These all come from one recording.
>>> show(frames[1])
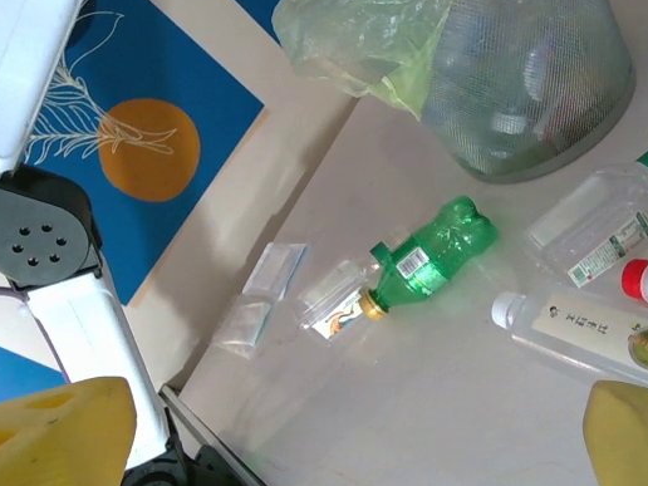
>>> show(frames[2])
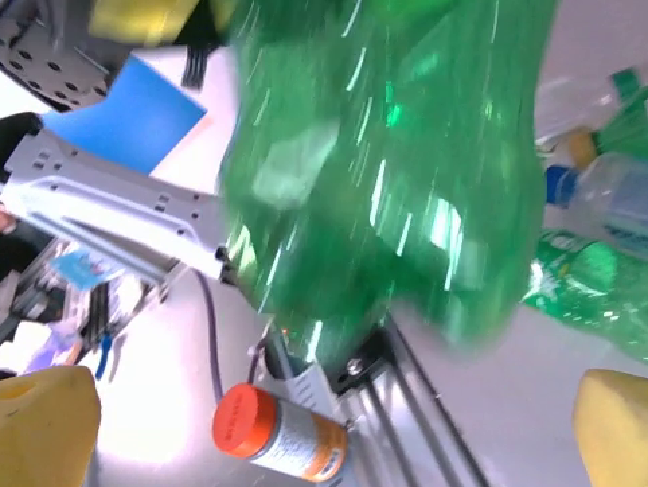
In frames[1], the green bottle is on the right.
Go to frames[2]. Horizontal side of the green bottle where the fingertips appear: left
